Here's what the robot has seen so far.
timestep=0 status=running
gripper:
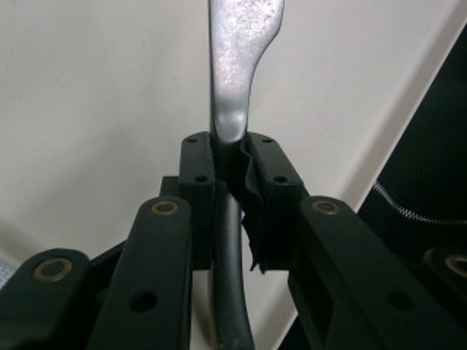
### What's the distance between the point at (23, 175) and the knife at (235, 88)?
8.2 centimeters

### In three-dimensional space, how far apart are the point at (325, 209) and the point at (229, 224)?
3.3 centimeters

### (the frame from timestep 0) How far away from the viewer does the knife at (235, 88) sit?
9.9 centimeters

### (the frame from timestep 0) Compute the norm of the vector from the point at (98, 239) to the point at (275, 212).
7.8 centimeters

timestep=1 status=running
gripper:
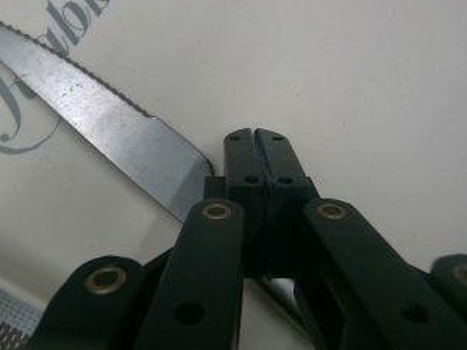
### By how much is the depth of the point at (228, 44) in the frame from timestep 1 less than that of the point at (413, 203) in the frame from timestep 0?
10.8 centimeters

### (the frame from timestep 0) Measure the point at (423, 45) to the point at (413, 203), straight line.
11.3 centimeters

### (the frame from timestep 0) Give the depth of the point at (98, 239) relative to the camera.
12.2 centimeters

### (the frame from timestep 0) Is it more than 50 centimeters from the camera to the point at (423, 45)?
No

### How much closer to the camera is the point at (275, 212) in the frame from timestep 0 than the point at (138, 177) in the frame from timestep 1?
2.4 centimeters

